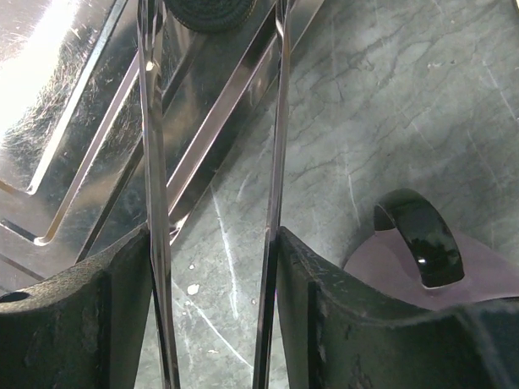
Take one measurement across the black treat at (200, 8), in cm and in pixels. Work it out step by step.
Actual span ~ 4.0 cm
Endpoints: (167, 8), (253, 8)
Span in the image = 253 - 167 = 86 px
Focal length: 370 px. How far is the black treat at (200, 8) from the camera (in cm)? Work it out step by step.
Distance from the camera = focal length * actual span / span in the image = 370 * 4.0 / 86 = 17.2 cm
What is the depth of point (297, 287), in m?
0.10
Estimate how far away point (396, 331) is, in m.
0.04
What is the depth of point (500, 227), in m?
0.20
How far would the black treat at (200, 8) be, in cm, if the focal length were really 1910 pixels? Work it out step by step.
Distance from the camera = focal length * actual span / span in the image = 1910 * 4.0 / 86 = 88.8 cm
